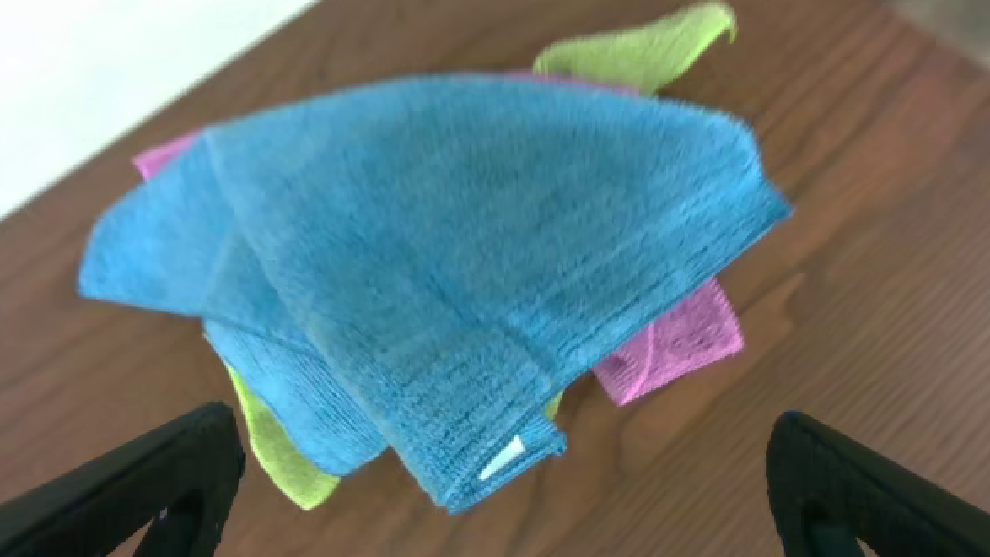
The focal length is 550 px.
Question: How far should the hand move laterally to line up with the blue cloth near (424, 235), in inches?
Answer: left by 1.3

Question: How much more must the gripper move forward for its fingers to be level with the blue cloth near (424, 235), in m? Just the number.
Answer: 0.137

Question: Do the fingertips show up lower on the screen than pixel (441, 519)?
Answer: no

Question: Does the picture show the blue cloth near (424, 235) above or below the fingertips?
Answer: above

